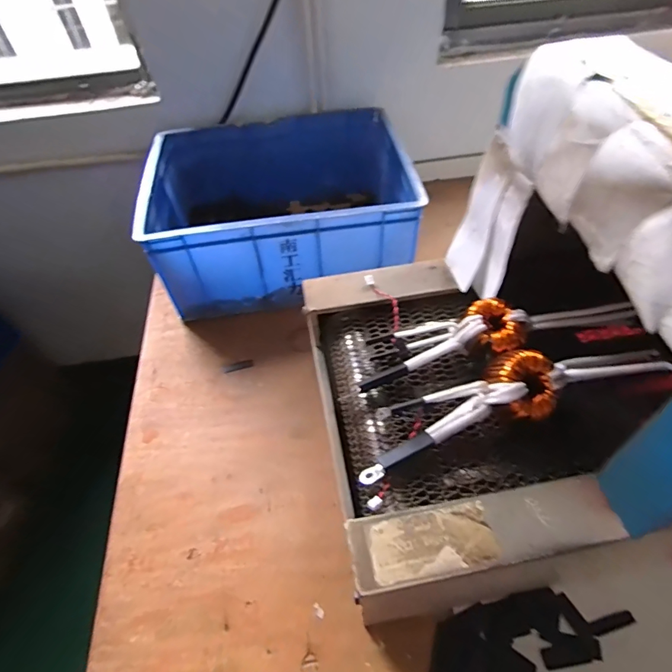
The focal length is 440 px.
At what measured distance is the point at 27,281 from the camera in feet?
5.070

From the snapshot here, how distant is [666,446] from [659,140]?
0.809 feet

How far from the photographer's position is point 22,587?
4.035ft

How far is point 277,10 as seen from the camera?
2.882ft

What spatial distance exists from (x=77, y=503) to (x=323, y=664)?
1.067 m

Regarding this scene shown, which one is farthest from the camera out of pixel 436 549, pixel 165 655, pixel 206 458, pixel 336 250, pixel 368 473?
pixel 336 250

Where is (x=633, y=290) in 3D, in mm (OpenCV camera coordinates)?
(243, -37, 362)

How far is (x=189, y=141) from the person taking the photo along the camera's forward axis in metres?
1.004

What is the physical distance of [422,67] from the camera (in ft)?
3.456

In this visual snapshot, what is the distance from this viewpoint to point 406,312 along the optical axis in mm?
683

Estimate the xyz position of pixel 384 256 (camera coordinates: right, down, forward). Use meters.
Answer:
(0.096, -0.158, 0.878)

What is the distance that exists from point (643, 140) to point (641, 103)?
45 millimetres

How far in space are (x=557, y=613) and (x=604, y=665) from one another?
0.230 feet

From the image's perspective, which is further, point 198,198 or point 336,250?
point 198,198

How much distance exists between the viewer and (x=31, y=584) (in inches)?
48.80

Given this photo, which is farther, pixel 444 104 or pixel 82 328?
pixel 82 328

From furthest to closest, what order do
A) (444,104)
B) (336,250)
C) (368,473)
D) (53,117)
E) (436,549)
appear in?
1. (444,104)
2. (53,117)
3. (336,250)
4. (368,473)
5. (436,549)

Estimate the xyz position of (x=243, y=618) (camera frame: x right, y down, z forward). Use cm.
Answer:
(-12.8, 39.0, 61.0)

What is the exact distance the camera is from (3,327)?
3.518 ft

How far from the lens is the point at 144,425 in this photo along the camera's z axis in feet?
2.619

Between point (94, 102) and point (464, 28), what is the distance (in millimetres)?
872

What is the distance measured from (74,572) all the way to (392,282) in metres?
1.318

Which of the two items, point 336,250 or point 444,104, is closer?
point 336,250
